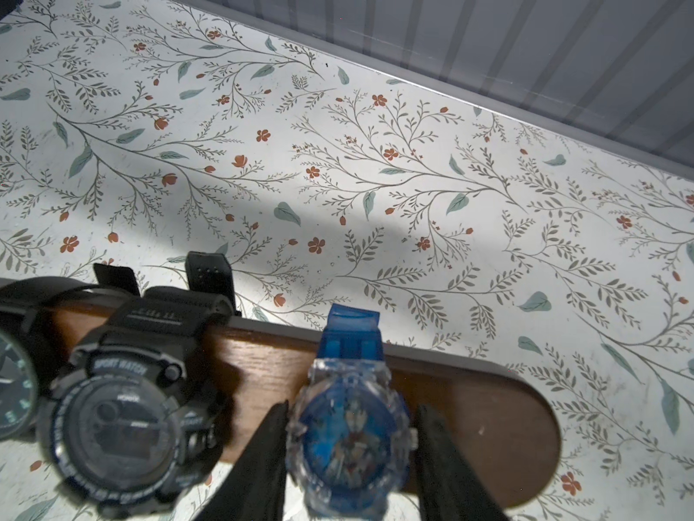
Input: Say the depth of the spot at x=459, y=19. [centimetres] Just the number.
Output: 32.4
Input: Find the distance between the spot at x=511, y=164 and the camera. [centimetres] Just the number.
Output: 32.7
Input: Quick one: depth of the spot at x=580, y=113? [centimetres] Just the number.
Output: 35.6
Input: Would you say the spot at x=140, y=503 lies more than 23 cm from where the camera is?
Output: nope
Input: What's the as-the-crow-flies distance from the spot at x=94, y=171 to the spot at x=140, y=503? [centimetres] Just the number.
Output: 33.8
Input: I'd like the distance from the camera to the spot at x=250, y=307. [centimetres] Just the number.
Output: 26.8
